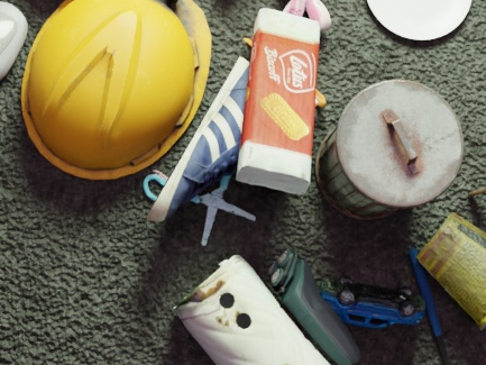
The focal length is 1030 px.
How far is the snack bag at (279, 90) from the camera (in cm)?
113.0
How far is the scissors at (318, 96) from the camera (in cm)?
120.5
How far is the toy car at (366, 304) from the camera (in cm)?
115.7
